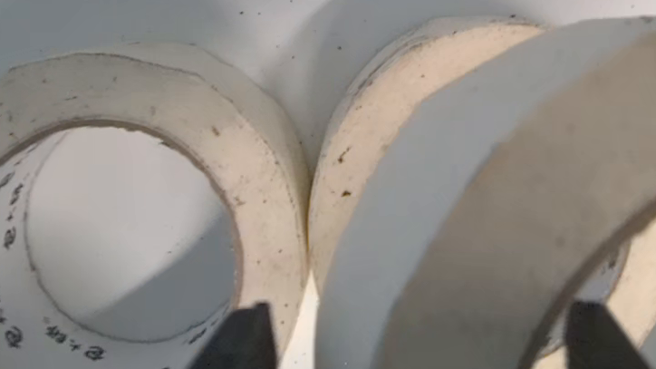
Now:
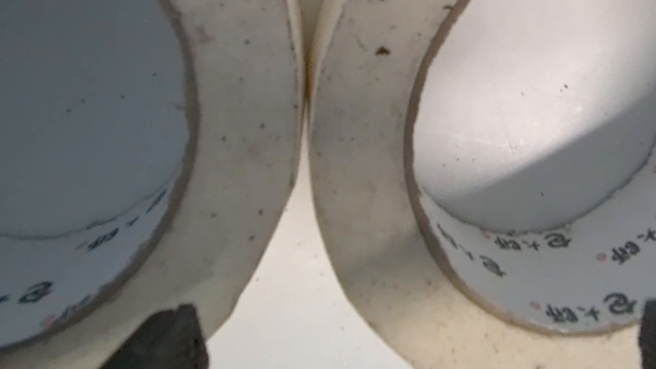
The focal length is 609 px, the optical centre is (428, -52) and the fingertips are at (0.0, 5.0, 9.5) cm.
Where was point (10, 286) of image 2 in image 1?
out of view
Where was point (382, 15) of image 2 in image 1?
[343, 171]
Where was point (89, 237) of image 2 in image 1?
[188, 337]
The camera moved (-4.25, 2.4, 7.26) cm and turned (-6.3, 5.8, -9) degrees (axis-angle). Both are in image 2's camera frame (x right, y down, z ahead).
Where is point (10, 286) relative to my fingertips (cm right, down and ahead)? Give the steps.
Match in image 1: out of view, so can't triangulate
Depth by eye: about 11.3 cm
Right of the camera: about -7.8 cm
Down from the camera: about 5.8 cm
From the fingertips = (right, down, depth) - fingertips = (-7.8, 5.8, 11.3) - (0.0, 5.0, 9.5) = (-7.8, 0.8, 1.8) cm
Between the fingers? no
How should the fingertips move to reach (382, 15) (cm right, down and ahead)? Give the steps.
Match in image 1: (343, 171)
Lens distortion: small
Corrected for the turn = (343, 171) rotated by (6.3, -5.8, 9) degrees = (254, 81)
Shift in x = 254 - 382 = -128 px
Pixels from centre = 254 - 428 = -174 px
Depth = (focal length * move right - pixels from centre * move ahead) / shift = (609 * (-4.25) - (-174) * 7.26) / (-128) = (-2588.25 - (-1263.24)) / (-128) = -1325.01 / (-128) = 10.4 cm
Right of the camera = (x - centre x) * depth / focal length = (382 - 428) * 10.4 / 609 = -0.8 cm
Down from the camera = (y - centre y) * depth / focal length = (15 - (-52)) * 10.4 / 609 = 1.1 cm
From the fingertips = (right, down, depth) - fingertips = (-0.8, 1.1, 10.4) - (0.0, 5.0, 9.5) = (-0.8, -3.9, 0.9) cm
Between the fingers? no
